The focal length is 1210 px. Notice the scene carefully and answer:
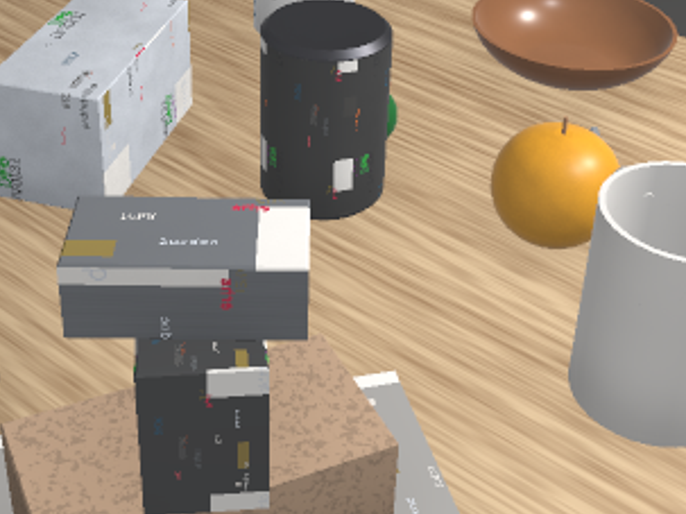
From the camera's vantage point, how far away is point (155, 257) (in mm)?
373

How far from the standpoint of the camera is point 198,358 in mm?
381

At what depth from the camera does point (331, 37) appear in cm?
65.0

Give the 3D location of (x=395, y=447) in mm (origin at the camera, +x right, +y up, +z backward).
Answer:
(19, -68, -443)

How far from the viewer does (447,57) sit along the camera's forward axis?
87.5 centimetres

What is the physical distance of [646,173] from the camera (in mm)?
567

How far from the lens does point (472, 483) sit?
54.4cm

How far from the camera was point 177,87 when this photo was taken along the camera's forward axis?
0.771 meters

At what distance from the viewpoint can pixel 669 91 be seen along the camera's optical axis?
0.844 metres

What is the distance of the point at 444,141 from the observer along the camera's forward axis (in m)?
0.779
